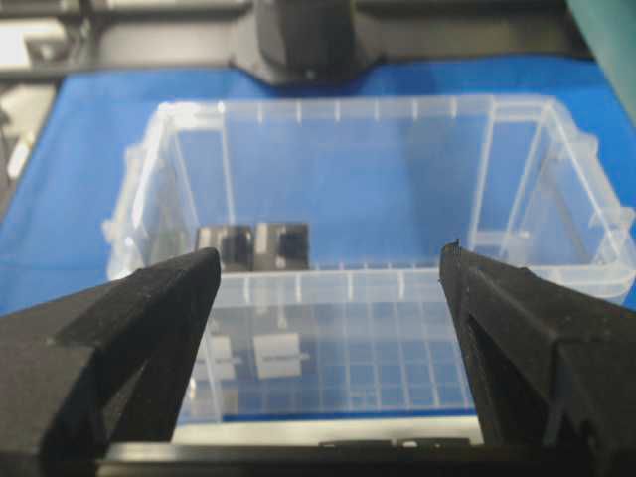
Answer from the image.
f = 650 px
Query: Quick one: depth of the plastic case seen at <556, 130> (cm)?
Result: That's 46 cm.
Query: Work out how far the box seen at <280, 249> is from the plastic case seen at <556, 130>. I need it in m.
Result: About 0.23 m.
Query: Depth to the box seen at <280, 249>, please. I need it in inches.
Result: Around 21 in.
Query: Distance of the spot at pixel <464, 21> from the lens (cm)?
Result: The depth is 82 cm.
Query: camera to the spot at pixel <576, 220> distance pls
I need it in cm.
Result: Around 43 cm.
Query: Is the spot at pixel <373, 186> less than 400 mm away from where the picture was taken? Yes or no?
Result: No.
